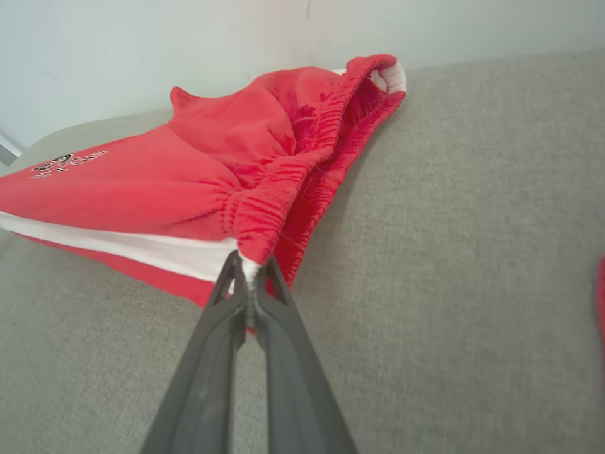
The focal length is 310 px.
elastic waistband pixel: (x=247, y=261)
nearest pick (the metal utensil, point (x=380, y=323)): Not in view
